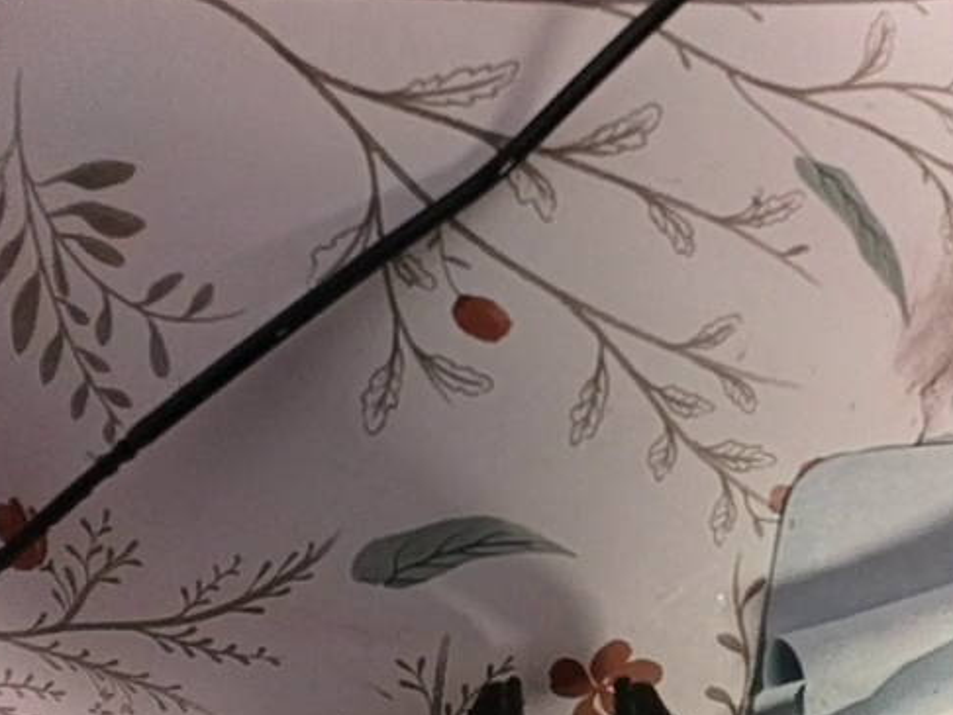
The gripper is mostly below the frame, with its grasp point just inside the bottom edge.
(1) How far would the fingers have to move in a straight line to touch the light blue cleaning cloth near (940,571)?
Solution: 8.1 cm
